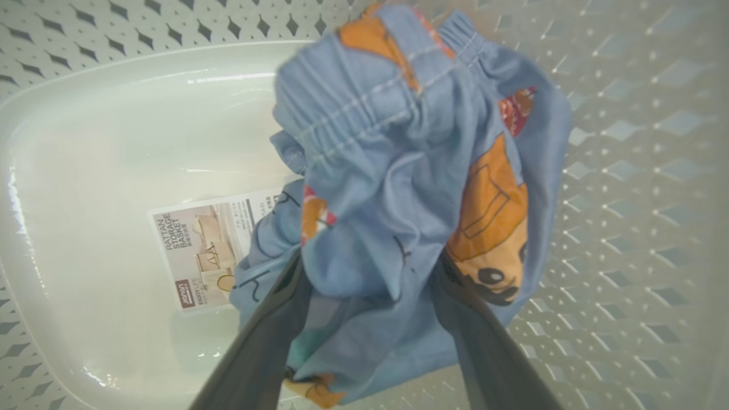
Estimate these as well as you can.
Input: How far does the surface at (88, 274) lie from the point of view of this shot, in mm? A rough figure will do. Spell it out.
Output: one hundred thirteen millimetres
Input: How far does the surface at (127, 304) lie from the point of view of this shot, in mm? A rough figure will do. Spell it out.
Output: one hundred twenty-one millimetres
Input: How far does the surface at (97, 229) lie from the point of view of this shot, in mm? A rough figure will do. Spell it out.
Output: one hundred twelve millimetres
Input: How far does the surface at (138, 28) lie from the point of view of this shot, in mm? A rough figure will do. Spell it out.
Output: ninety-eight millimetres
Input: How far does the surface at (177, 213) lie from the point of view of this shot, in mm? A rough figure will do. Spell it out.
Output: one hundred nineteen millimetres
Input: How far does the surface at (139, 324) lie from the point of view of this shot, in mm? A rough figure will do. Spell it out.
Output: one hundred twenty-four millimetres
